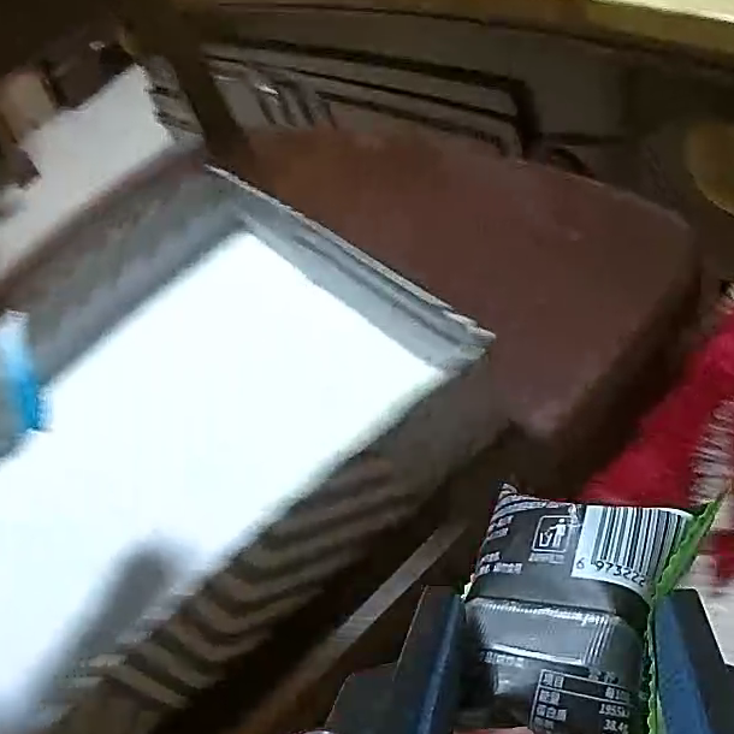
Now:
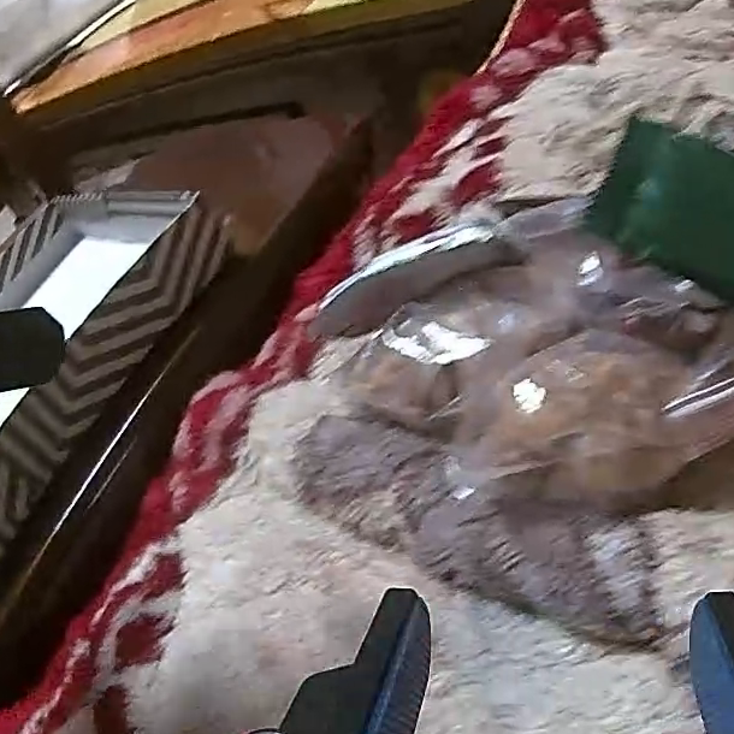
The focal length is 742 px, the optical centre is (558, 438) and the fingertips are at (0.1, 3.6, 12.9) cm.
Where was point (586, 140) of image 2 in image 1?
out of view
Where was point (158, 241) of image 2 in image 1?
[414, 397]
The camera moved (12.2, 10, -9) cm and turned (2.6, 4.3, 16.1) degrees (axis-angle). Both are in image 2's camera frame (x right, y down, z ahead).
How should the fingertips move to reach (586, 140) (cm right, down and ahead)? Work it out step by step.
Match in image 1: out of view, so can't triangulate
Depth: about 30.8 cm
Right of the camera: about 1.3 cm
Down from the camera: about -13.1 cm
Offset = (right, down, depth) - fingertips = (1.3, -13.1, 30.8) - (0.1, 3.6, 12.9) = (1.2, -16.7, 17.9) cm
Between the fingers? no
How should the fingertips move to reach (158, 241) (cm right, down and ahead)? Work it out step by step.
Match in image 1: (414, 397)
Lens distortion: too large to triangulate
Depth: about 28.4 cm
Right of the camera: about -17.6 cm
Down from the camera: about -8.7 cm
Offset = (right, down, depth) - fingertips = (-17.6, -8.7, 28.4) - (0.1, 3.6, 12.9) = (-17.7, -12.3, 15.5) cm
Between the fingers? no
